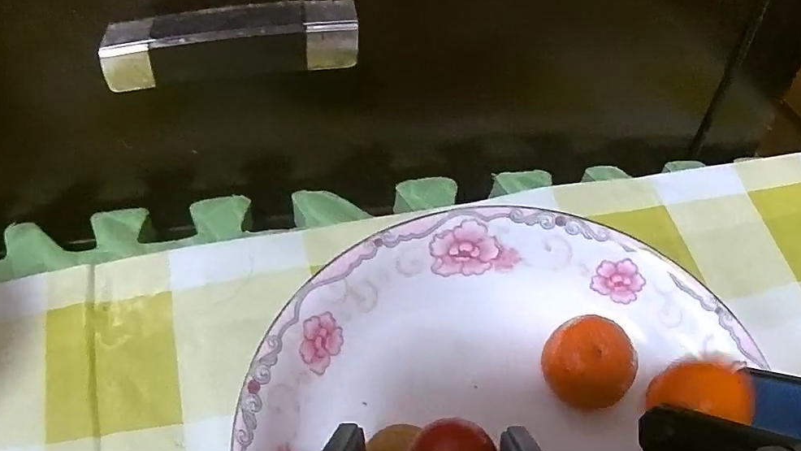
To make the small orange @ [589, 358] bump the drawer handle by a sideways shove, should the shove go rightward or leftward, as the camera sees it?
leftward
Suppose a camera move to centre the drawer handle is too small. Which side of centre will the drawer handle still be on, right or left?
left
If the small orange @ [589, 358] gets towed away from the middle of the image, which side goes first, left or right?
right
